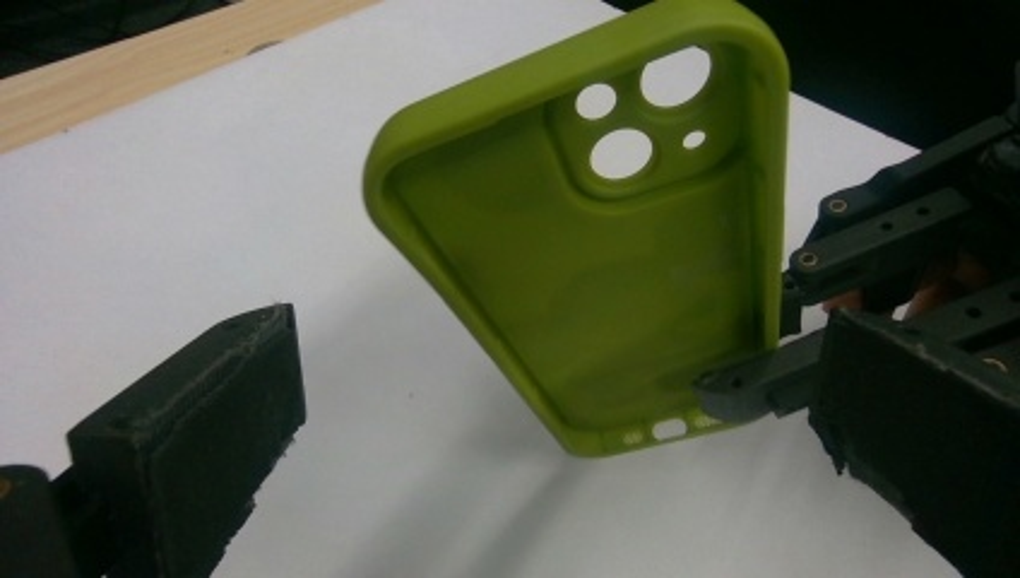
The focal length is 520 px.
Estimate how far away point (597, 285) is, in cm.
14.2
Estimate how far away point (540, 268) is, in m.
0.135
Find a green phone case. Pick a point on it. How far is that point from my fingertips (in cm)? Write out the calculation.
Where the fingertips would meet: at (554, 323), depth ≈ 11.4 cm
Green phone case: at (600, 254), depth ≈ 13.4 cm
Ahead = object depth - fingertip depth = 13.4 - 11.4 = 2.0 cm
Right of the fingertips ≈ 1.3 cm
Down from the fingertips ≈ -1.6 cm
Straight-line distance = √(ahead² + right² + down²) = √(2.0² + 1.3² + (-1.6)²) = 2.9 cm
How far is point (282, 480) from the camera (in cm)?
19.2
